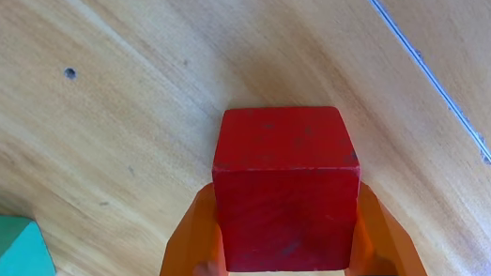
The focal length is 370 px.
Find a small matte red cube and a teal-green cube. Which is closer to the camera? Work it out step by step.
Small matte red cube: at (285, 170), depth ≈ 9.8 cm
Teal-green cube: at (7, 264), depth ≈ 15.2 cm
Comparison: 9.8 < 15.2
Closer: small matte red cube
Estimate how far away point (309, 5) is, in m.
0.112
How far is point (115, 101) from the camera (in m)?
0.134
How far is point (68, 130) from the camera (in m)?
0.143
